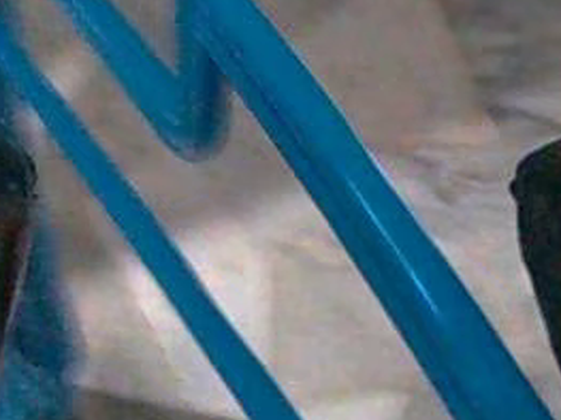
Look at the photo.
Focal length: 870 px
What's the z-distance of pixel 555,109 from the camera, in inches?
Answer: about 45.9 in
What's the z-distance of pixel 414,137 from the camera, in inches?
Answer: about 42.2 in
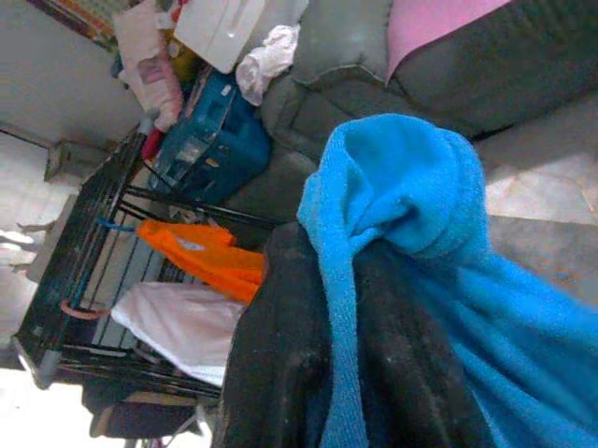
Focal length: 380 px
What's the z-distance of pixel 170,20 from the camera, in inches?
Answer: about 45.1 in
What's the z-distance of pixel 382,315 from the camera, in inches?
Answer: about 2.5 in
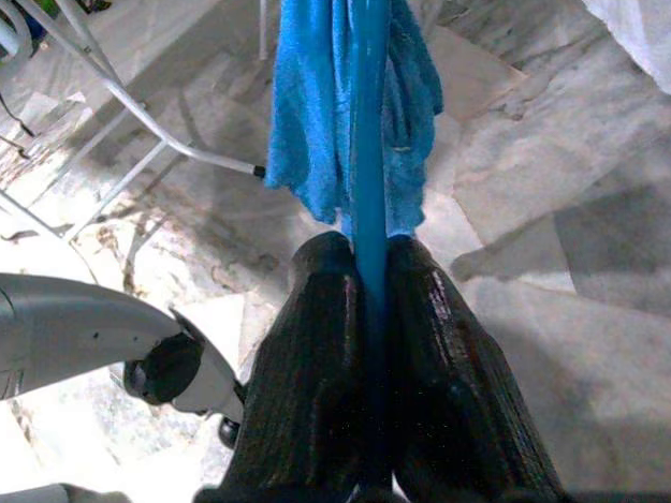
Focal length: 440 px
What's the z-distance of pixel 75,28 from the camera, in inches?
Answer: about 32.9 in
What's the z-distance of pixel 586,387 from the camera, in inches?
Answer: about 27.2 in
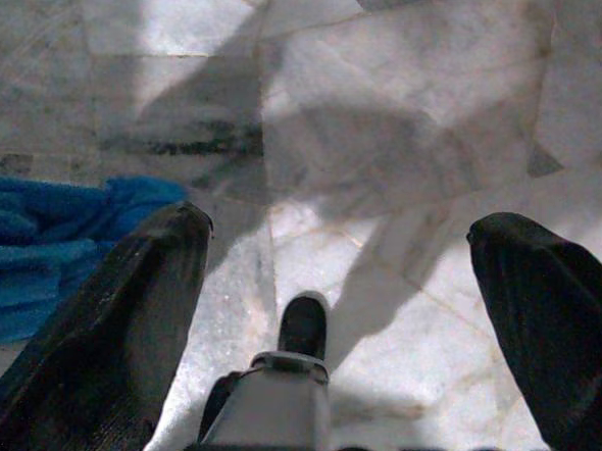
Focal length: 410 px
What's the z-distance of pixel 540,69 from the camera, in inches?
Answer: about 25.5 in
What's the z-distance of pixel 238,266 from the camera, in inches?
Answer: about 24.8 in
